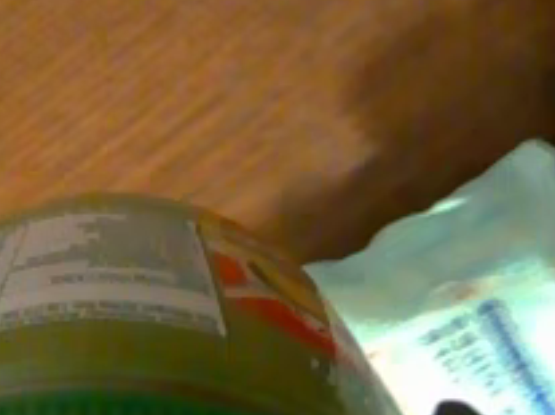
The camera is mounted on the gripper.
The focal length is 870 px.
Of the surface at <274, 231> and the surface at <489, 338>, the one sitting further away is the surface at <274, 231>.
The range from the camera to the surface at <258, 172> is 230 mm.
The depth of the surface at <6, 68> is 221 mm.
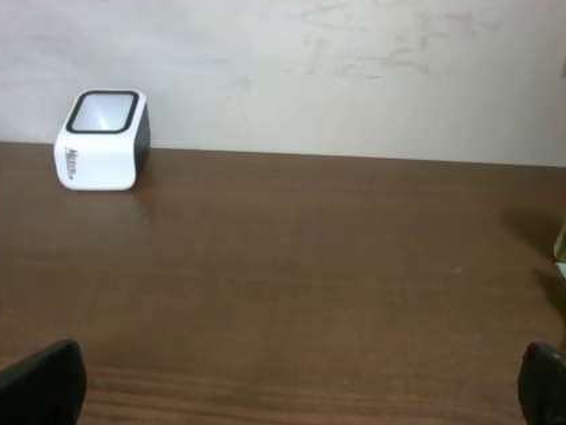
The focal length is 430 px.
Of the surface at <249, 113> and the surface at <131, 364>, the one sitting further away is the surface at <249, 113>.
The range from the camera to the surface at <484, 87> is 561 mm.
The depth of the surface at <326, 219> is 475 mm.
